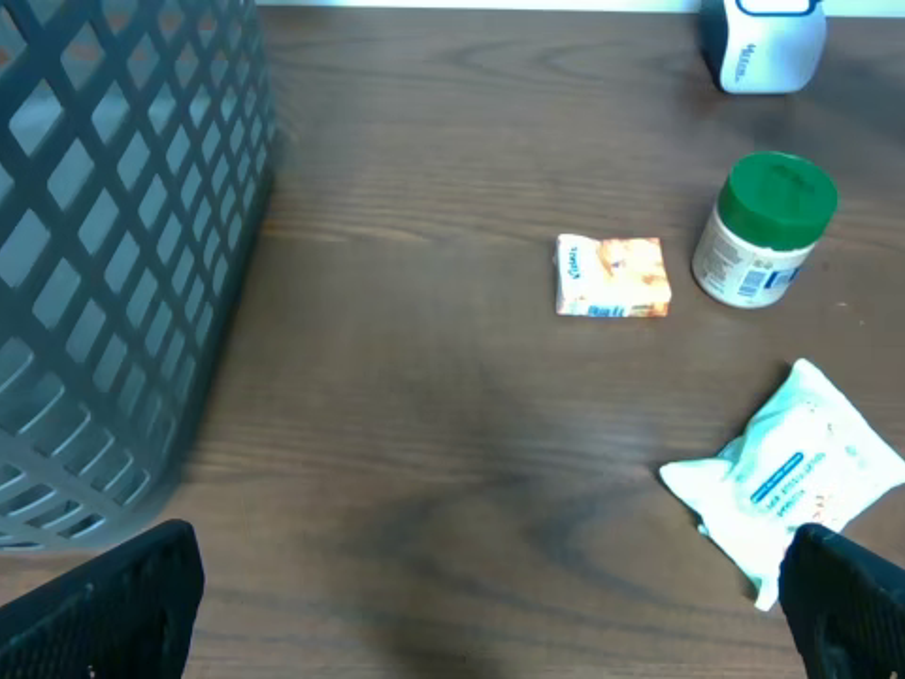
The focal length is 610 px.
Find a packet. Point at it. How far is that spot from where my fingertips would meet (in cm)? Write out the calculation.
Where the fingertips would meet: at (481, 557), depth: about 9.5 cm
Packet: at (807, 468), depth: about 32.8 cm
Forward = object depth - fingertip depth = 32.8 - 9.5 = 23.3 cm
Right of the fingertips: about 17.3 cm
Down from the fingertips: about 3.5 cm
Distance = sqrt(forward^2 + right^2 + down^2) = sqrt(23.3^2 + 17.3^2 + 3.5^2) = 29.2 cm
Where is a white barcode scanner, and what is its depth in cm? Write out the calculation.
Position in the image: (760, 34)
Edge pixels: (702, 47), (822, 47)
Size in the image = 822 - 702 = 120 px
Real size: about 10.7 cm
Distance = focal length * real size / size in the image = 610 * 10.7 / 120 = 54.4 cm
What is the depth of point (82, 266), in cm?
22.2
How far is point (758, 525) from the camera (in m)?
0.322
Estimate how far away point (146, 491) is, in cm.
30.3
